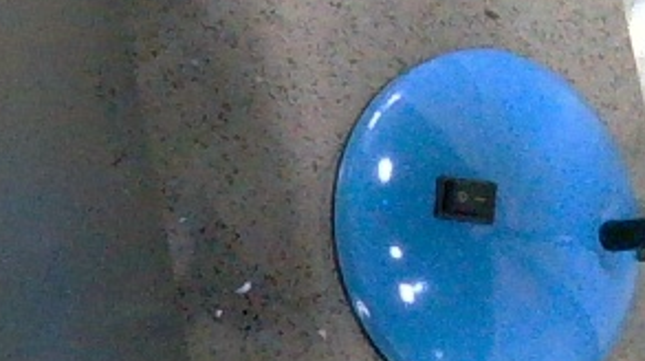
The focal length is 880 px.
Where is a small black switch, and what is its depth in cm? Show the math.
Pixel: (465, 197)
Opposite edges: (436, 200), (496, 200)
Apparent size = 496 − 436 = 60 px
Actual size ≈ 2.1 cm
Distance from the camera = focal length × actual size ÷ apparent size = 880 × 2.1 ÷ 60 = 30.8 cm
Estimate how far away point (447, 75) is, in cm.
33.0
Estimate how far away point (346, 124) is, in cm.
32.5
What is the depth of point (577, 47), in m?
0.375
